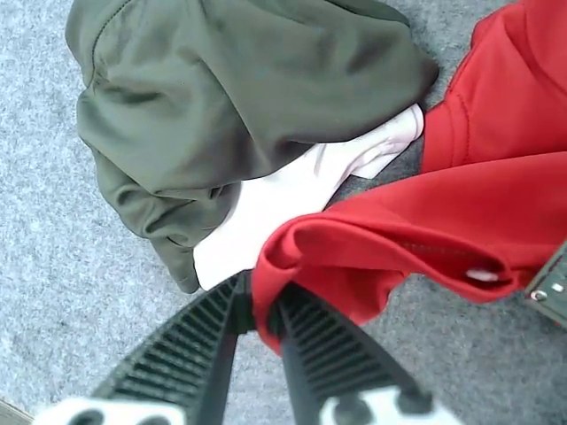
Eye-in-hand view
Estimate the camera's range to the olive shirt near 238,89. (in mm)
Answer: Roughly 194 mm from the viewpoint.
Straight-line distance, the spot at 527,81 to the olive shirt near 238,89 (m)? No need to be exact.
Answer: It comes to 0.16 m.
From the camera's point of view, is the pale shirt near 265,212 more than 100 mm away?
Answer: Yes.
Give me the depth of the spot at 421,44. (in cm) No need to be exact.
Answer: Close to 25 cm.
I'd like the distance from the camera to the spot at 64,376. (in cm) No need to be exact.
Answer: About 30 cm.
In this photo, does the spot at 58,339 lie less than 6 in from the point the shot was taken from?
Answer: No.
